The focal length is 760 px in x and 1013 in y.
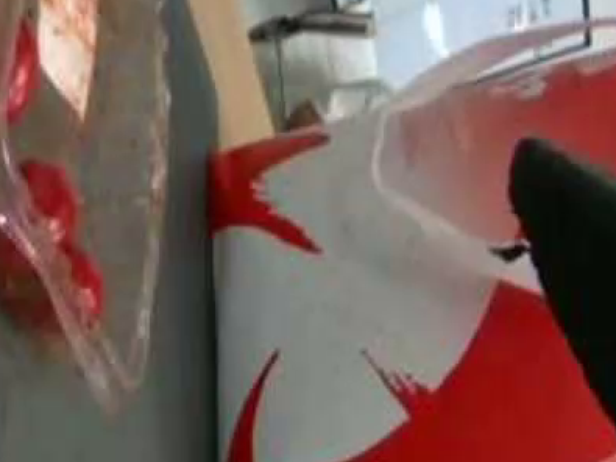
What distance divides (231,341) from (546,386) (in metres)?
0.163

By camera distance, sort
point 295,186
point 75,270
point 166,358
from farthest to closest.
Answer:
point 295,186, point 166,358, point 75,270

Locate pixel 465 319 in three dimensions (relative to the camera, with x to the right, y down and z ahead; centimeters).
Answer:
(6.6, 2.8, 36.2)

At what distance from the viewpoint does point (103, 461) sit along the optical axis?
10.31 inches

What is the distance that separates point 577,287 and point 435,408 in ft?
0.801

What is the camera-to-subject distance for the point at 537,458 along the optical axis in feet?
1.094

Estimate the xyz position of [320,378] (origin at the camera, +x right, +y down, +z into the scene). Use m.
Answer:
(0.004, 0.053, 0.384)

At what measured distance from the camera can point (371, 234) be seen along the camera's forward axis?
15.91 inches

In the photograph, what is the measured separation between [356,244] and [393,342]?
0.050m

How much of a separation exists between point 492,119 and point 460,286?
0.210 feet

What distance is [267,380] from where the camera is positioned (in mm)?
398

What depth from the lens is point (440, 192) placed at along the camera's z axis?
389 mm

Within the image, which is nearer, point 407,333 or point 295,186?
point 407,333

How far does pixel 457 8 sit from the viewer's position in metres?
3.125

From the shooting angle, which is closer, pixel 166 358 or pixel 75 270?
pixel 75 270

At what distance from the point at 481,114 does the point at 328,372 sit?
11.9 cm

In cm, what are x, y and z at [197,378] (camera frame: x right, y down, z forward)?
(-5.9, 5.7, 39.8)

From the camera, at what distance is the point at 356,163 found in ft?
1.453

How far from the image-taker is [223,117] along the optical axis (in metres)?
0.608

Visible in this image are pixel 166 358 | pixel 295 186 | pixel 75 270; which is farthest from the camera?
pixel 295 186

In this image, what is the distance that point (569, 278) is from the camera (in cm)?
11.7

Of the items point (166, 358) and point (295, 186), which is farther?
point (295, 186)

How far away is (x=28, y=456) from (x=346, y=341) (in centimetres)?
20.0
